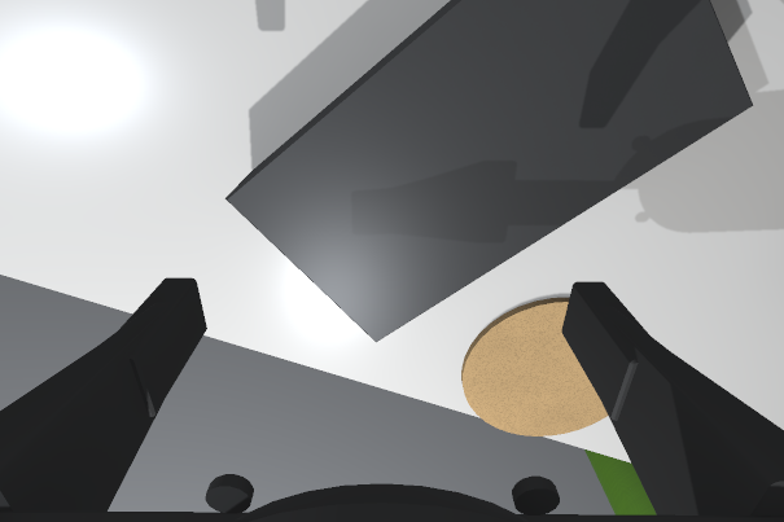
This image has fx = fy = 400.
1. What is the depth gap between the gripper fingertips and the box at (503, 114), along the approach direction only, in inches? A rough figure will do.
2 in.
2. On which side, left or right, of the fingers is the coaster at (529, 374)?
Right.
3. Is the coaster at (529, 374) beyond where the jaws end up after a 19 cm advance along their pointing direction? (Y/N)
N.
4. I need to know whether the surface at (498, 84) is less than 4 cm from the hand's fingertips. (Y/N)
N.
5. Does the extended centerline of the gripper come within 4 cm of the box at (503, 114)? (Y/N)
N.
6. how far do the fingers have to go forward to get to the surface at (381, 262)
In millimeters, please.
52 mm.
